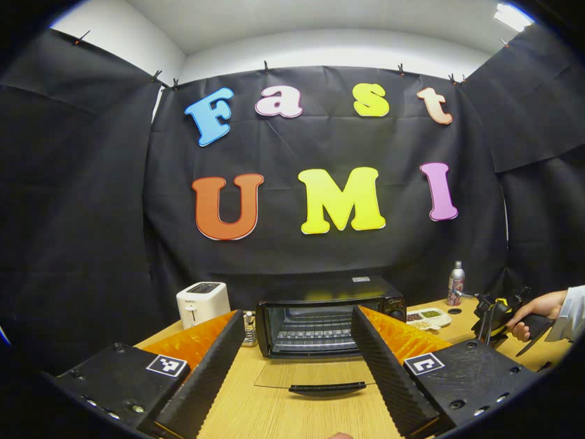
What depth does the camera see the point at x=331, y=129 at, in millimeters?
910 mm.
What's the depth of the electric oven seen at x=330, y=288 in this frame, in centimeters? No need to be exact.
54 cm.
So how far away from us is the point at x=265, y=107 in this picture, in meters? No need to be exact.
0.93 m.
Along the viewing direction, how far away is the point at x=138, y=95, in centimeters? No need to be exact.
75 cm.
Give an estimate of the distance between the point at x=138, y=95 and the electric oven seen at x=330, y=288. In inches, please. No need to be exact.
50 in.
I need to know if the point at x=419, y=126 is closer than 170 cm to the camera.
Yes.
